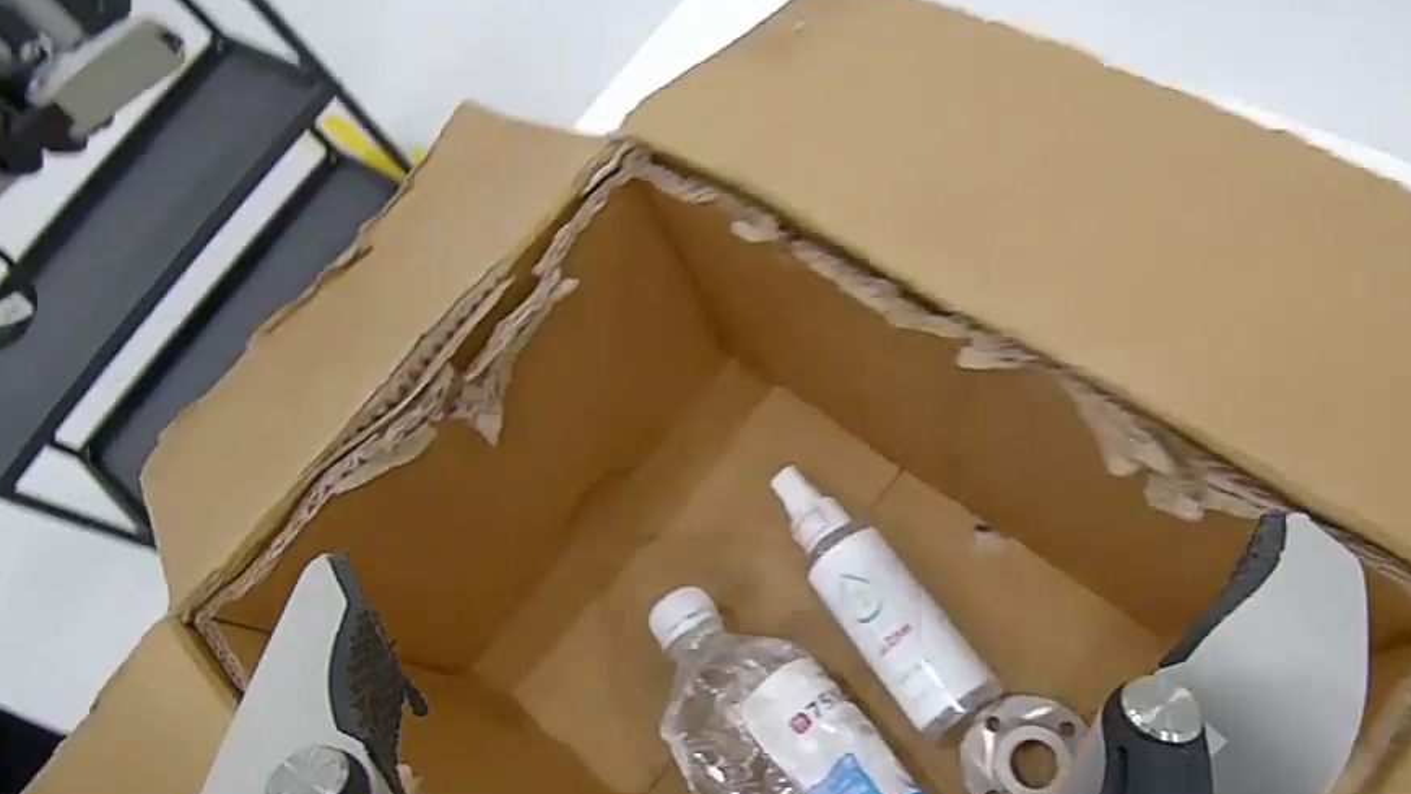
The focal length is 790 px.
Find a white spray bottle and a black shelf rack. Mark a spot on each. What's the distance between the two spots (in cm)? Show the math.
White spray bottle: at (873, 604), depth ≈ 33.5 cm
Black shelf rack: at (125, 184), depth ≈ 122.5 cm
Gap across the image ≈ 123.6 cm
Depth gap = 122.5 - 33.5 = 89.0 cm
Distance = √(gap across the image² + depth gap²) = √(123.6² + 89.0²) = 152.3 cm
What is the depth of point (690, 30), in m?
0.517
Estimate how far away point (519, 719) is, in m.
0.385
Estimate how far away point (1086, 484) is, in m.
0.269
